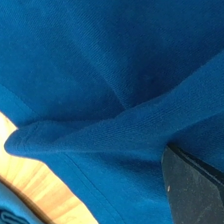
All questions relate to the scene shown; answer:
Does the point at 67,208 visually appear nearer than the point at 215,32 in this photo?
No

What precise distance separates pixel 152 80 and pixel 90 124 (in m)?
0.04

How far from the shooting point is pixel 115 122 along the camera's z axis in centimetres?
14.9

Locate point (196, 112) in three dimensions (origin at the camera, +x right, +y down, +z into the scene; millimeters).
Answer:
(33, 0, 131)

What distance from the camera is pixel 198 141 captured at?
0.470ft

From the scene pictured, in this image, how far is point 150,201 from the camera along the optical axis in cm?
17.8

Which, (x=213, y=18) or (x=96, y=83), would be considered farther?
(x=96, y=83)

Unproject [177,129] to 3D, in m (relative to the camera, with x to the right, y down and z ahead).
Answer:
(0.028, 0.008, 0.140)

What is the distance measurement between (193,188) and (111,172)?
66 mm

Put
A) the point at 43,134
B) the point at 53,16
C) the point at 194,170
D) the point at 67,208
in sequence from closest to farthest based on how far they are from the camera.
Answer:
the point at 194,170, the point at 53,16, the point at 43,134, the point at 67,208

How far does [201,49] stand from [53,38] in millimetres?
65

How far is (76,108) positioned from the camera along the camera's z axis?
0.17 metres

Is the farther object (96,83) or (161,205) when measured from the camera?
(161,205)

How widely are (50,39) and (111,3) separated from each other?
0.04m

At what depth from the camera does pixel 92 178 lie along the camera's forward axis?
0.19 m

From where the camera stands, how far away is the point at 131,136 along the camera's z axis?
0.483 ft

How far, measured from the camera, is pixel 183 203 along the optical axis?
0.413ft

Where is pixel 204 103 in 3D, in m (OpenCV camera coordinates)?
(0.036, -0.003, 0.128)

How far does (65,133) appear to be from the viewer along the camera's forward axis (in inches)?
6.55

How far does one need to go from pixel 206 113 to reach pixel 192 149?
2.3 centimetres

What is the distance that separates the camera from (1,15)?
0.15 m

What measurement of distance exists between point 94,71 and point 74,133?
0.116 ft

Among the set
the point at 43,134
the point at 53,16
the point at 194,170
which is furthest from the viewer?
the point at 43,134
